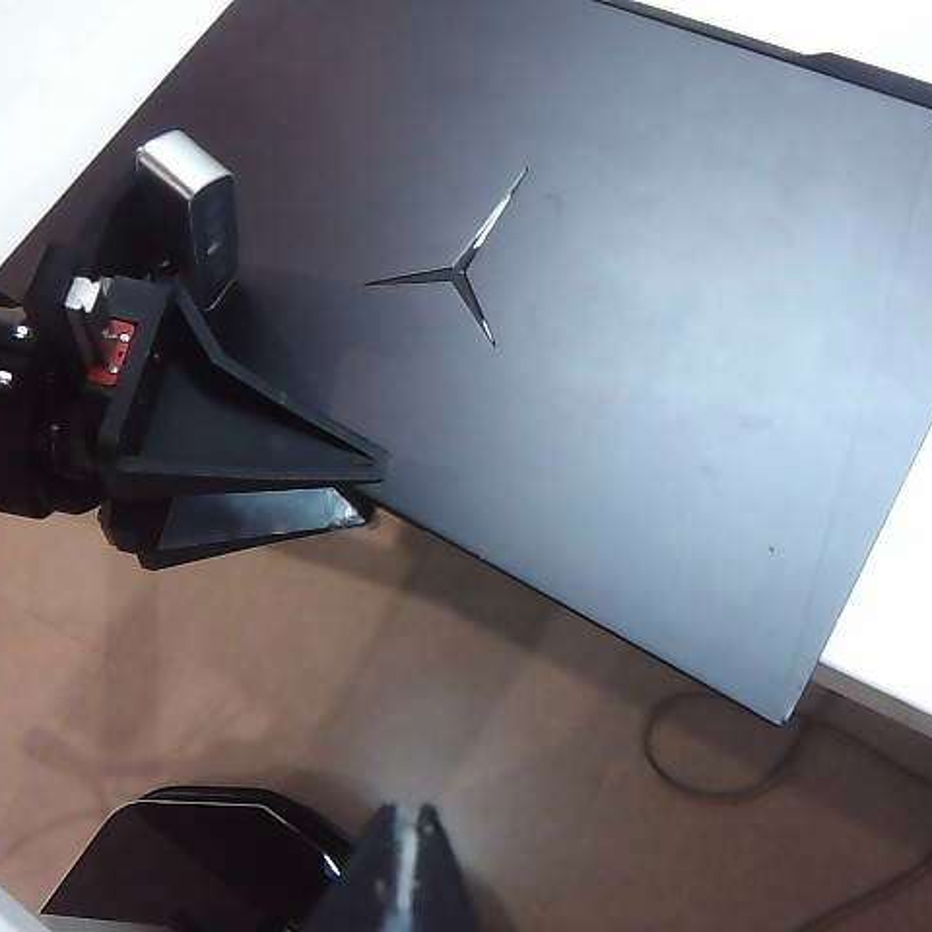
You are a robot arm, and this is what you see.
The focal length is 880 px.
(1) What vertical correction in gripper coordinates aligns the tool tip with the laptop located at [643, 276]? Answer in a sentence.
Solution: You'd move 0.035 m down.
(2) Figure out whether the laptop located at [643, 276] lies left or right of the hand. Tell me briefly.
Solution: Right, judging by the image.
